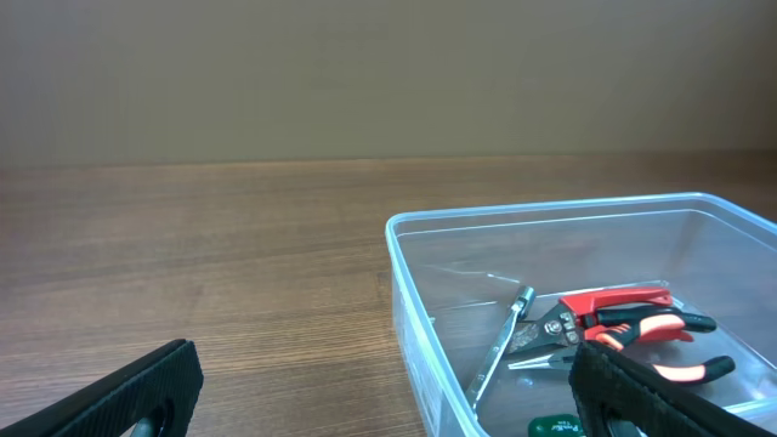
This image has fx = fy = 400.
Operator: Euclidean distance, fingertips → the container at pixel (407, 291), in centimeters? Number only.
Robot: 13.5
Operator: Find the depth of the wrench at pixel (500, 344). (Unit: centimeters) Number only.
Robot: 31.5
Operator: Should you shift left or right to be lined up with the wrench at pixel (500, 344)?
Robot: right
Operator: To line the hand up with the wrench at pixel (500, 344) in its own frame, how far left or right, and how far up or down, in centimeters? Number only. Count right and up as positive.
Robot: 8.9, -15.6
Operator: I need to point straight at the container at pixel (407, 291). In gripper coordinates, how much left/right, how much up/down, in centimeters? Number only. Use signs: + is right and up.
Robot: 1.1, -6.6
